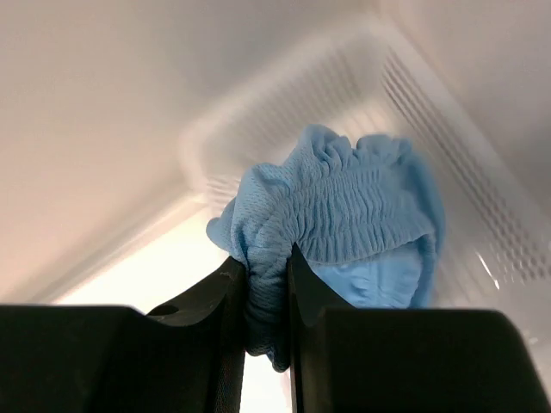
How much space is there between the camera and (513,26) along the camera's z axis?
0.226m

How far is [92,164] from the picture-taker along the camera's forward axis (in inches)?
13.98

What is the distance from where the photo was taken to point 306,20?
0.332 metres

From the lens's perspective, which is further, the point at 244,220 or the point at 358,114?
the point at 358,114

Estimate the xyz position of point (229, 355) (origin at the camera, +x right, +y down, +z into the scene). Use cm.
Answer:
(-1.3, 3.6, 8.0)

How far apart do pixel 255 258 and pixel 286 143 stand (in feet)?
1.125

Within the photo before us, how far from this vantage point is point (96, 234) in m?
0.491

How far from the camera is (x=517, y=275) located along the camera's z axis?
0.326 meters

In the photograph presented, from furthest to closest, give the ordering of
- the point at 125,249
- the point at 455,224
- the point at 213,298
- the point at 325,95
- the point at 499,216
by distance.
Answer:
the point at 125,249
the point at 325,95
the point at 455,224
the point at 499,216
the point at 213,298

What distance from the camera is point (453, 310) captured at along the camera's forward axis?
0.113 ft

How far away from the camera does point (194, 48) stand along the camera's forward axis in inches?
11.59

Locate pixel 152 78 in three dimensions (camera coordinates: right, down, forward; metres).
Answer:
(-0.116, -0.112, 0.300)

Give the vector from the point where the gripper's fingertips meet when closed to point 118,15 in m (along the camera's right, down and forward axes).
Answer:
(-0.112, -0.153, 0.089)

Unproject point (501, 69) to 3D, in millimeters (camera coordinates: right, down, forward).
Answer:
(167, -103, 256)

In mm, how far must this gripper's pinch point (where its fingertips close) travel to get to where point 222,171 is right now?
264

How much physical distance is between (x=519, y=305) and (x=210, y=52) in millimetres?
385

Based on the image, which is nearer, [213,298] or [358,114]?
[213,298]

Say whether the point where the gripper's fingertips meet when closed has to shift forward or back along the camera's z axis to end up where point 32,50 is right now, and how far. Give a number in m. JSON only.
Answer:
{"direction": "forward", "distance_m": 0.080}

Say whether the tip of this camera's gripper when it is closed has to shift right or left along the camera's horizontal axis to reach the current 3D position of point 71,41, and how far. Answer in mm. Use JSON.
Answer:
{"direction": "left", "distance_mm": 144}

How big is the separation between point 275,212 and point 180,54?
0.229m

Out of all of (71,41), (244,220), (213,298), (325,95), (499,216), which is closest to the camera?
(213,298)

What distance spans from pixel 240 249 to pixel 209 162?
0.287 m

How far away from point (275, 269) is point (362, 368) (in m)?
0.085

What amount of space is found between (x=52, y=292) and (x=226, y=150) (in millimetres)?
419

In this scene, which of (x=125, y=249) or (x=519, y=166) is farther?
(x=125, y=249)

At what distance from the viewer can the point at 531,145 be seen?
27.4 cm

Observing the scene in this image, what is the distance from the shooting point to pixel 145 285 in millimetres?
503
